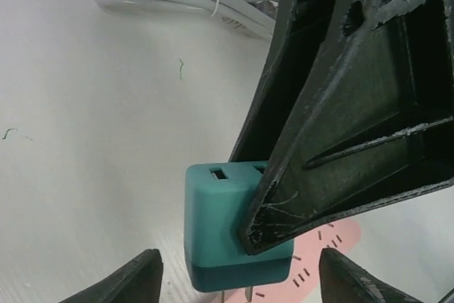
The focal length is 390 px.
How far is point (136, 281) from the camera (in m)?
0.113
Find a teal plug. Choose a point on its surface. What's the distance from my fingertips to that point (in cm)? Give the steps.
Where the fingertips would meet: pixel (240, 257), depth ≈ 14.9 cm
Teal plug: pixel (222, 183), depth ≈ 13.3 cm
Forward = object depth − fingertip depth = 13.3 − 14.9 = -1.6 cm
Right of the fingertips ≈ -0.6 cm
Down from the fingertips ≈ -2.7 cm
Total distance = √(forward² + right² + down²) = √((-1.6)² + (-0.6)² + (-2.7)²) = 3.2 cm
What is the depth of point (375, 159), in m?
0.135
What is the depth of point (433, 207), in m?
0.404
